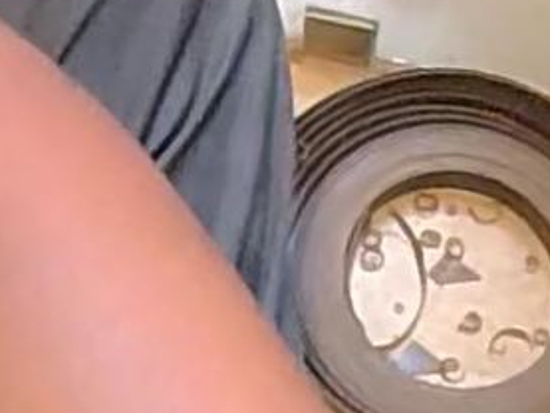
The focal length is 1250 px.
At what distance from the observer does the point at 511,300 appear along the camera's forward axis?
747 millimetres

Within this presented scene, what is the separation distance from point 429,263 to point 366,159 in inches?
2.90

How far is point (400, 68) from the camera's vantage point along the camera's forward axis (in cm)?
78.6

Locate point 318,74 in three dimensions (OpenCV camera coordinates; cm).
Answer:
(2.7, -8.2, 77.5)

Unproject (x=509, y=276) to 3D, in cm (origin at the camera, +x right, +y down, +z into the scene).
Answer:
(14.2, 4.3, 75.4)

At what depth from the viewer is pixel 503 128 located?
749mm

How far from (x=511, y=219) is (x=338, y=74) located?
13.9 centimetres

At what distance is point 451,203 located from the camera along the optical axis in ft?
2.508

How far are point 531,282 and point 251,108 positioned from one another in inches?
12.69

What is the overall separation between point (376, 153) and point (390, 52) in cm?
8.8

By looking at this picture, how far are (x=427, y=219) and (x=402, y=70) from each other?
9.4cm

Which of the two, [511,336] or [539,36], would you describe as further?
[539,36]

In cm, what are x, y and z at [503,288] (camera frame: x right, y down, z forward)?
(13.8, 5.0, 75.0)

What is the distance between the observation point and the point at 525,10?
2.711ft

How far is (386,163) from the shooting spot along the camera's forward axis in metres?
0.741

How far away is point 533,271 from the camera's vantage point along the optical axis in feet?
2.484

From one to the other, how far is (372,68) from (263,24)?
11.27 inches

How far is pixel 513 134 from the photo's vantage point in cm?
74.6

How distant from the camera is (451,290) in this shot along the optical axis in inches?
29.25
